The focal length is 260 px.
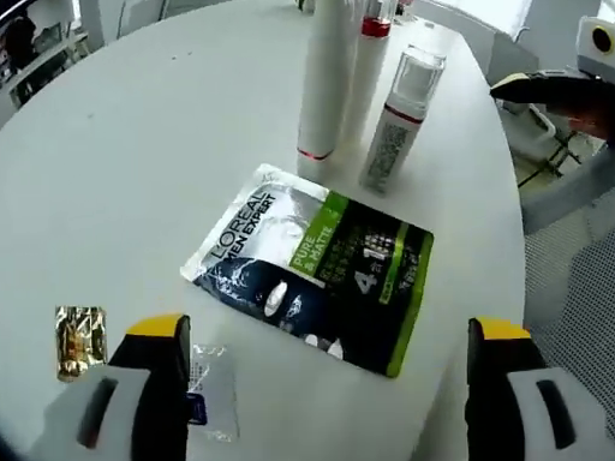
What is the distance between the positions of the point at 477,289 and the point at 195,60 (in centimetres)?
52.4

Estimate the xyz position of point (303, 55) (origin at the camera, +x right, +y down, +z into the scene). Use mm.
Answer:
(-12, -308, 373)

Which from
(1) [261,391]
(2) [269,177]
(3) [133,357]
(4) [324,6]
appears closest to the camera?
(3) [133,357]

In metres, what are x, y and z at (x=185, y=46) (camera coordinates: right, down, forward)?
(-0.276, -0.389, 0.396)

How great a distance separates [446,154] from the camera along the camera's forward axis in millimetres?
259

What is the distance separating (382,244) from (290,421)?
14.1 cm

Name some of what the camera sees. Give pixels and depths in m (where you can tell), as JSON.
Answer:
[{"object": "clear-capped bottle", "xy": [396, 119]}, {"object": "grey mesh chair", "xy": [607, 305]}, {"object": "gold sachet", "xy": [81, 341]}, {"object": "red-banded bottle", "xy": [369, 48], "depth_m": 0.146}, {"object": "tall white tube", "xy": [330, 53], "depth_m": 0.115}, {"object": "round white table", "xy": [114, 161], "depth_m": 0.211}]

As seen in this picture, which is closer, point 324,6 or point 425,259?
point 324,6

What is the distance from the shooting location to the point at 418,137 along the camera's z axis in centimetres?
27.0

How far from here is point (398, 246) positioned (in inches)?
7.31

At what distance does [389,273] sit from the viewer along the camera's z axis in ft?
0.569

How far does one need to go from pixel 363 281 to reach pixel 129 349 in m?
0.145

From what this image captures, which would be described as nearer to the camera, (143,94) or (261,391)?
(261,391)

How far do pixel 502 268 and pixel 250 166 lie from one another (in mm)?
255

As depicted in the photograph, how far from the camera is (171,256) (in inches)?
6.63

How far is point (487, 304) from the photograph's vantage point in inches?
6.54

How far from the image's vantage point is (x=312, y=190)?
206 millimetres

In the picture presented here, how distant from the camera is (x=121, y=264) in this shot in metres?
0.159
